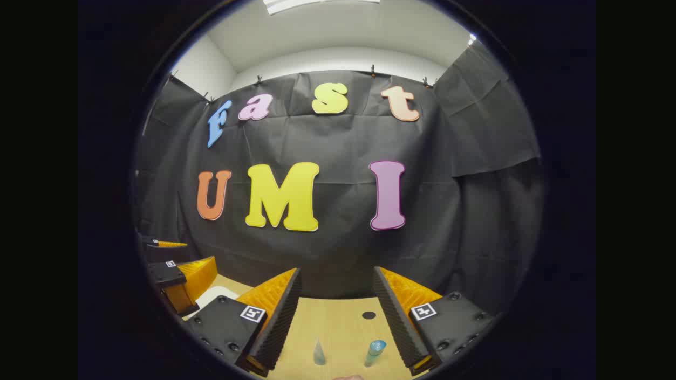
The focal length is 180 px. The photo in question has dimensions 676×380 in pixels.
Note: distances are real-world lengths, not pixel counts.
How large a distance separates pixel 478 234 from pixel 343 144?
82.7cm

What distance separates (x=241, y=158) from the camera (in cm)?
83.7

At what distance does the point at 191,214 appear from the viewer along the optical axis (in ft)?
2.71

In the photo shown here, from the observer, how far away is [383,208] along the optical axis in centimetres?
73.9

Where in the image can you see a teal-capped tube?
[374,352]

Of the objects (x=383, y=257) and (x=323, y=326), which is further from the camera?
(x=383, y=257)

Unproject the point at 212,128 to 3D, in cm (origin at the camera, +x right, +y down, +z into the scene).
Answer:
(-83.8, -50.6, 90.9)

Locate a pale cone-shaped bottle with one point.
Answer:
(319, 352)

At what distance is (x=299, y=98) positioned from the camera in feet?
2.83

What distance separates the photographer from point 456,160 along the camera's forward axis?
803 mm

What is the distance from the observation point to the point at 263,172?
2.607 ft

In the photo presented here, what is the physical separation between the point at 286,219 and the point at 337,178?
0.31m

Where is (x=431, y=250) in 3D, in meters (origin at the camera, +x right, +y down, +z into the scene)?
(0.456, 0.317, 0.722)

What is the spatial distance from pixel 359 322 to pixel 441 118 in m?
1.25

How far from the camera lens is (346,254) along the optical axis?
726 millimetres

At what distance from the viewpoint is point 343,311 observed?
1.941 ft

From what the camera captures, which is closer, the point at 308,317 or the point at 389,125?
the point at 308,317

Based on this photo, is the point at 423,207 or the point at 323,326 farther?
the point at 423,207

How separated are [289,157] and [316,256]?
53.1 cm
